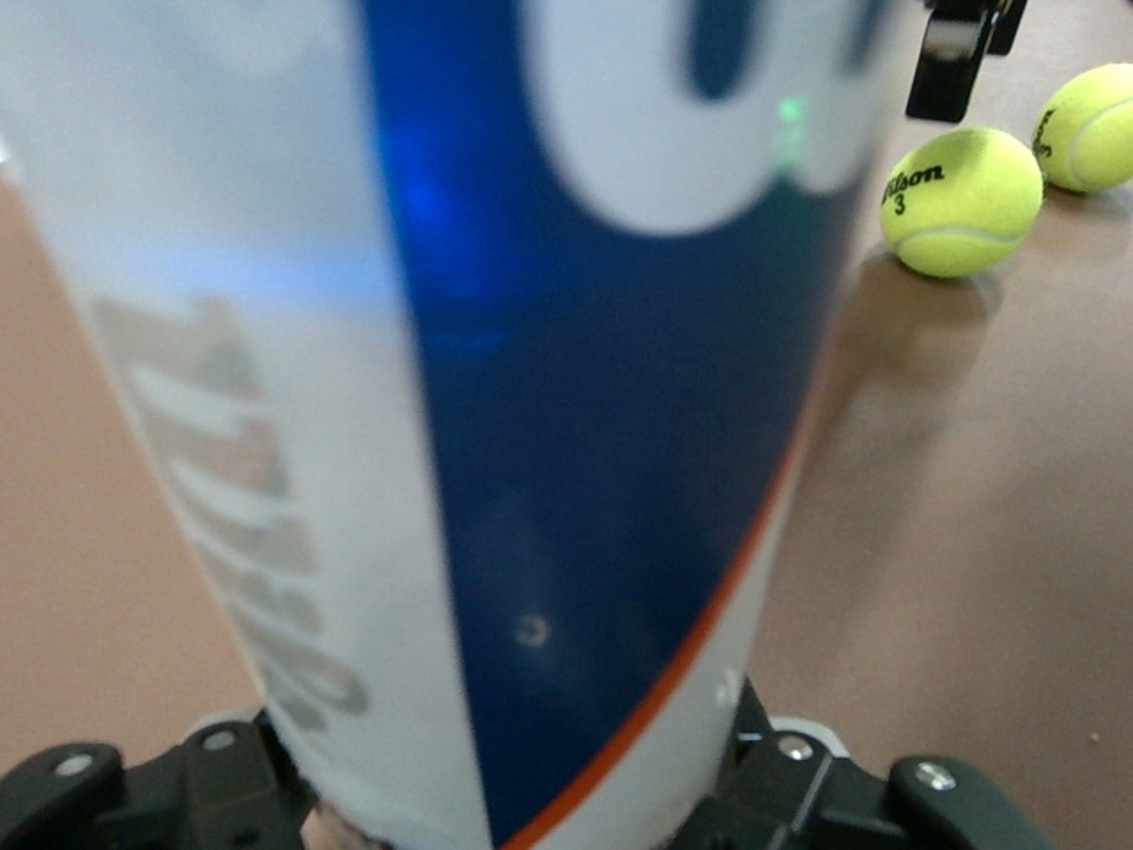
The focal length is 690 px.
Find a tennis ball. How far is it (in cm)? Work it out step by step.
Position in the image: (962, 199)
Edges: (931, 140), (992, 262)
Size in pixels = sqrt((992 - 931)^2 + (262 - 140)^2) = 136 px
Actual size: about 6.2 cm
Depth = focal length * actual size / size in pixels = 690 * 6.2 / 136 = 31.5 cm
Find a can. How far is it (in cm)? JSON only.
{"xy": [454, 287], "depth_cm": 11.2}
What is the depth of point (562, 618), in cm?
12.0
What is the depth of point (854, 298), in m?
0.327
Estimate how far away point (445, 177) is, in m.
0.106
